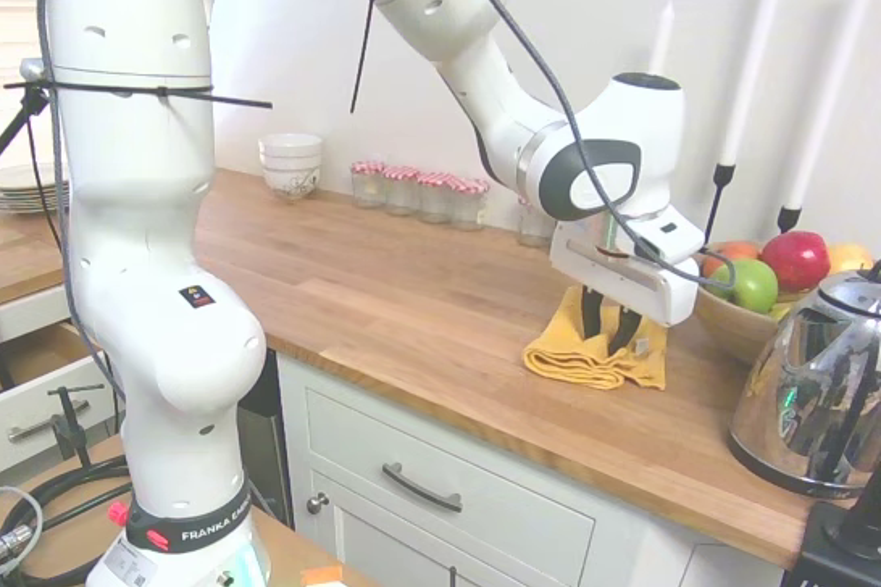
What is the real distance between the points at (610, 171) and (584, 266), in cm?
18.7
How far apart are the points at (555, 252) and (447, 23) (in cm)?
39.2
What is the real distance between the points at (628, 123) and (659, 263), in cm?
15.1
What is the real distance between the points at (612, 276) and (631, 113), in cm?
20.1
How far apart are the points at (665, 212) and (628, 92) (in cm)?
14.1
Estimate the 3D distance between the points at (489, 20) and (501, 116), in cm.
18.4
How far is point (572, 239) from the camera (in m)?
0.799
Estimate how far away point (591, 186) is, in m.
0.627
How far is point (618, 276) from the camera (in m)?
0.754
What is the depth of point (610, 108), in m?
0.622
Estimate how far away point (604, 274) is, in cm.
77.2
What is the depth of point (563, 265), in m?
0.827
